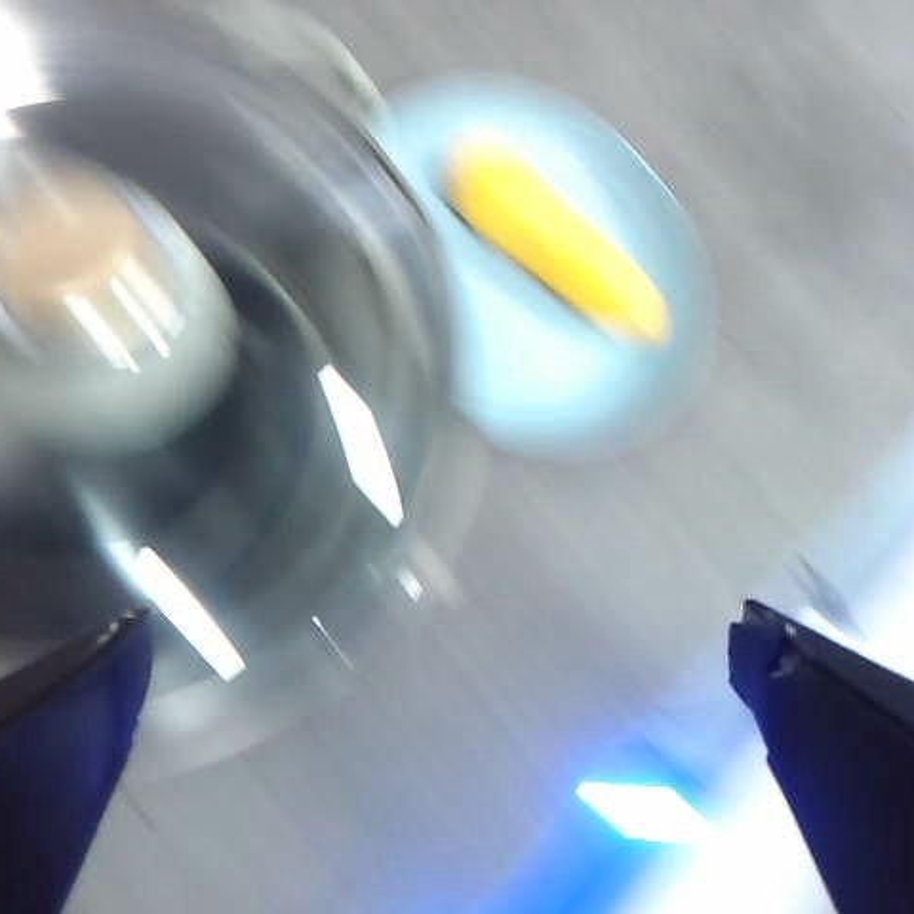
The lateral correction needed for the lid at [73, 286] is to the left.
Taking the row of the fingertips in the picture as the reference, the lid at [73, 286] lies above it.
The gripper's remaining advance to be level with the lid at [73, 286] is 9.8 cm.
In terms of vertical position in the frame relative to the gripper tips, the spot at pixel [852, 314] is further up.
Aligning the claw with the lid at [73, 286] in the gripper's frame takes 9.1 cm left and 3.7 cm up.
